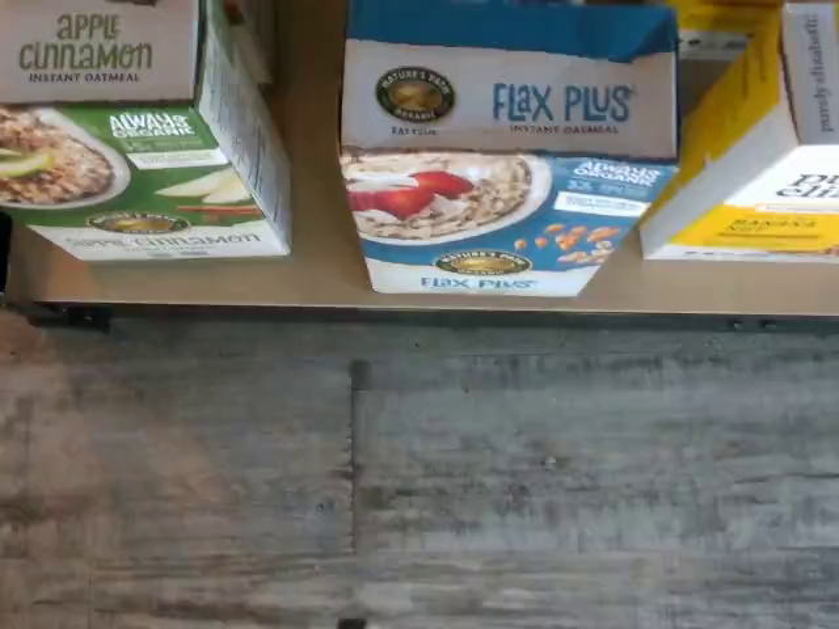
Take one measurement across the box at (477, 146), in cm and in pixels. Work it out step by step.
Actual span ≈ 12.2 cm
Edge pixels: (341, 143), (676, 152)
Apparent span = √((676 - 341)² + (152 - 143)²) = 335 px
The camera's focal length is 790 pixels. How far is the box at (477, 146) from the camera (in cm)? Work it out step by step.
Distance from the camera = focal length × actual span / apparent span = 790 × 12.2 / 335 = 28.8 cm
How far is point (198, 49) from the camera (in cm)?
29.4
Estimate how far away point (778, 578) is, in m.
0.54
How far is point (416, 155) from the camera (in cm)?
28.9
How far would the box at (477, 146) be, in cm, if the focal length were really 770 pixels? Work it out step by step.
Distance from the camera = focal length × actual span / apparent span = 770 × 12.2 / 335 = 28.0 cm
